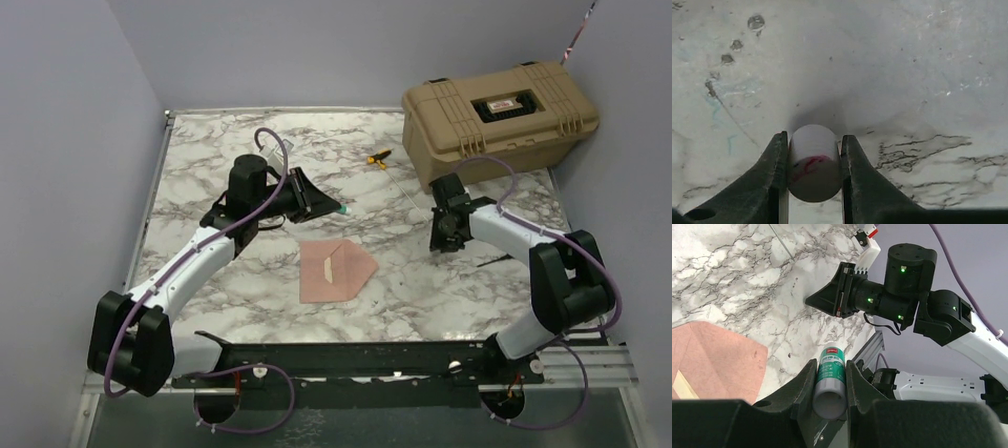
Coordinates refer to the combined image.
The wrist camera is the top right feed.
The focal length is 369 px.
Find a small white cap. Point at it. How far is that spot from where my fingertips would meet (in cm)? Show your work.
Where the fingertips would meet: pixel (822, 144), depth ≈ 14.9 cm
Small white cap: pixel (814, 164), depth ≈ 12.4 cm
Forward = object depth - fingertip depth = 12.4 - 14.9 = -2.5 cm
Right of the fingertips ≈ -0.2 cm
Down from the fingertips ≈ 0.3 cm
Straight-line distance = sqrt(forward^2 + right^2 + down^2) = sqrt((-2.5)^2 + (-0.2)^2 + 0.3^2) = 2.5 cm
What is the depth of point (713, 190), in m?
0.176
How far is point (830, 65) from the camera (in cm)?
14.4
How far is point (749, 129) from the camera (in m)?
0.159
